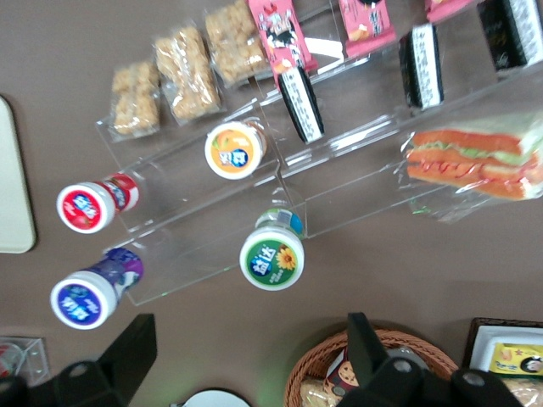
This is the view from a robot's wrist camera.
Depth to the white round lid at x=272, y=256, please. [centimeters] Number only.
27.7

What distance separates the sandwich at x=490, y=156 from the camera (centimeters)? Number only.
23.7

How much is the width of the white round lid at x=272, y=256 (centimeters)? Number only.
5.5

How far is the white round lid at x=272, y=256 away from the sandwich at x=490, y=156 (centimeters)? Number only.
18.3

